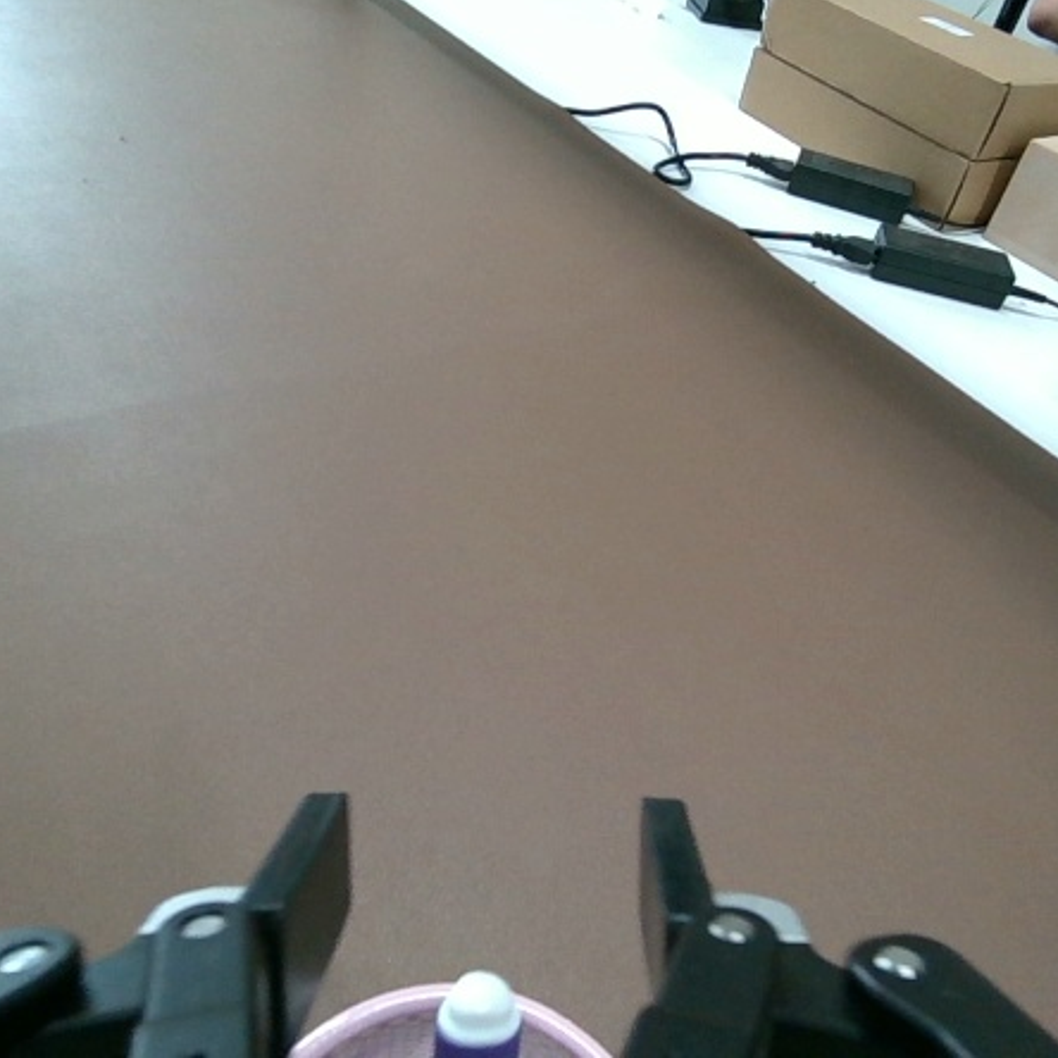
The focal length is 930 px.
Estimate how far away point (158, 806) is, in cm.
30.9
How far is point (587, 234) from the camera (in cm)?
67.9
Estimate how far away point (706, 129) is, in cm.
90.0
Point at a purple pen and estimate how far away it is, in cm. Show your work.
Position in the image: (480, 1016)
Edge pixels: (437, 1013), (520, 1013)
Apparent size = 520 − 437 = 83 px
Actual size ≈ 1.5 cm
Depth = focal length × actual size ÷ apparent size = 930 × 1.5 ÷ 83 = 16.8 cm
